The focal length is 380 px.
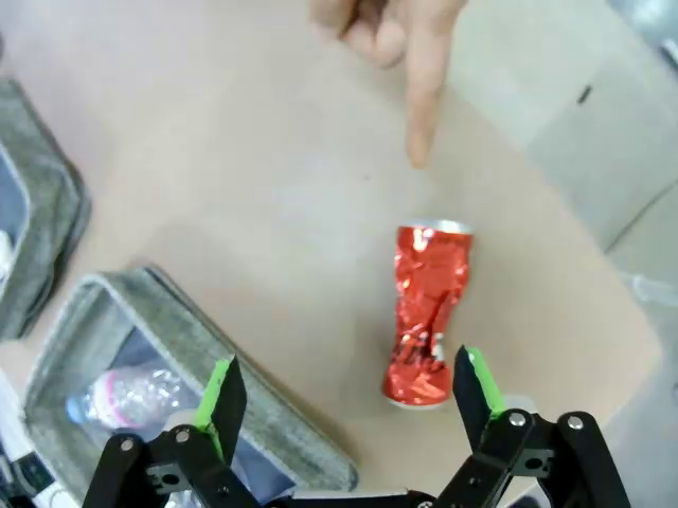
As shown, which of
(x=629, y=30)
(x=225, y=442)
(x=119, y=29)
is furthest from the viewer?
(x=629, y=30)

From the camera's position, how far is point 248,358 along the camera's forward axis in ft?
1.03

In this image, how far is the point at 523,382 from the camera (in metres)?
0.28

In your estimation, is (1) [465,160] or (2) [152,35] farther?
(2) [152,35]

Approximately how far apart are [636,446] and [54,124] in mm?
1878

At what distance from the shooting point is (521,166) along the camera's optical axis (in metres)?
0.27

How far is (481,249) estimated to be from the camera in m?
0.28

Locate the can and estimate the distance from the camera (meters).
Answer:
[426, 313], 0.249 meters

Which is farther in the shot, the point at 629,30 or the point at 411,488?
the point at 629,30

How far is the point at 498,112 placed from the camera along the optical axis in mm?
1065

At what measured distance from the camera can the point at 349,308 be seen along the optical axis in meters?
0.30

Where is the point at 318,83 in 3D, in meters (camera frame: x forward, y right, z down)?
(0.289, -0.014, -0.143)

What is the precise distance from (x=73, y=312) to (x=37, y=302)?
121 millimetres

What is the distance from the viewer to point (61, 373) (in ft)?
1.06

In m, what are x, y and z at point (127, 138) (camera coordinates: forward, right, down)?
(0.320, -0.198, -0.118)

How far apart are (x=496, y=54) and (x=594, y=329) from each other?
1.10 metres

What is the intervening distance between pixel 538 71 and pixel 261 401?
1.26 meters

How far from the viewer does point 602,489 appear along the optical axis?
0.213 ft
